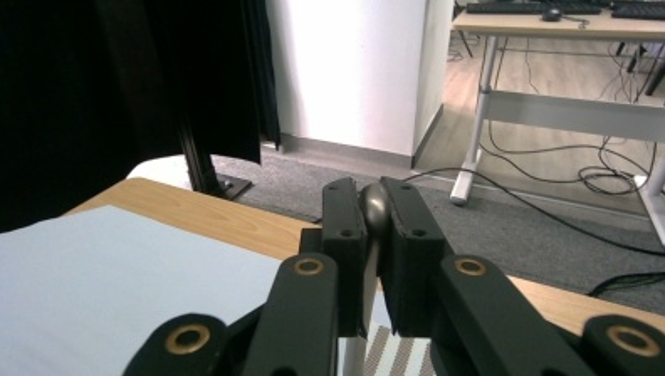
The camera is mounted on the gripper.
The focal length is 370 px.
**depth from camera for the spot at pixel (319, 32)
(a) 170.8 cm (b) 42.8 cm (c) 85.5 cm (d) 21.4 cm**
a

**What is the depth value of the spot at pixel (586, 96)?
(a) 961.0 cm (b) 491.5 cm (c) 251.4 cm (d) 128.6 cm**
c

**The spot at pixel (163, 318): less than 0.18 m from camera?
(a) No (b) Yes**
a

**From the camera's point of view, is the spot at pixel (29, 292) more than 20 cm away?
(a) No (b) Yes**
b

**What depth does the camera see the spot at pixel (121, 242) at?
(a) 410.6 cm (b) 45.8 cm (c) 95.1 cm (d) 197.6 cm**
b

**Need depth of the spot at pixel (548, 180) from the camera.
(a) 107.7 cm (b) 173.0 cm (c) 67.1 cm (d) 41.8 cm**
b

